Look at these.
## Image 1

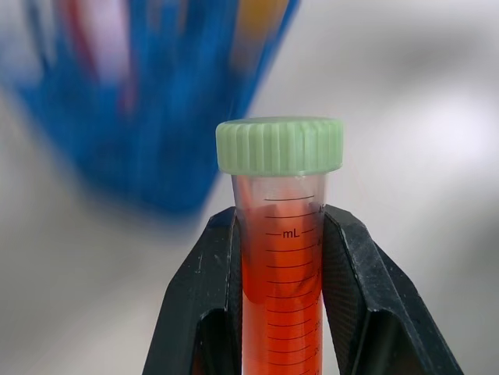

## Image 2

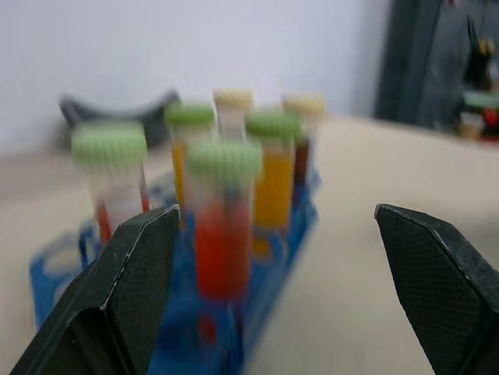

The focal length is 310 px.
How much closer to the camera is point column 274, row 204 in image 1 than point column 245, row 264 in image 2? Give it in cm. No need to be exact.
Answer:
8cm
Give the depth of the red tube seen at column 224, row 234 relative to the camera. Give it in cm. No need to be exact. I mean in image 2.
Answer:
Around 15cm
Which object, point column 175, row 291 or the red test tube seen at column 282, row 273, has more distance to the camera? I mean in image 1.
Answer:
The red test tube seen at column 282, row 273
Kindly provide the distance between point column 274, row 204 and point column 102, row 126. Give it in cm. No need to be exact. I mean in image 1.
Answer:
Around 13cm
